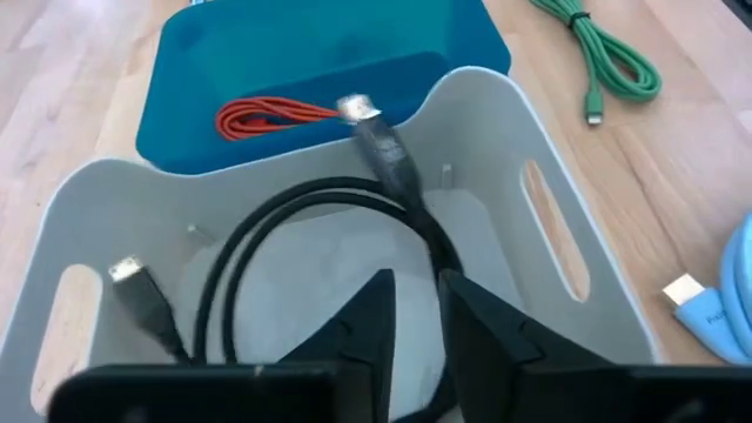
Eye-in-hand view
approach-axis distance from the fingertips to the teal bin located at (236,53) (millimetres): 181
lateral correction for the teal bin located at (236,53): left
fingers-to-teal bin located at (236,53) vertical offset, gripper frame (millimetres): 71 up
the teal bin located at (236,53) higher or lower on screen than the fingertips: higher
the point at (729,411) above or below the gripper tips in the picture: below
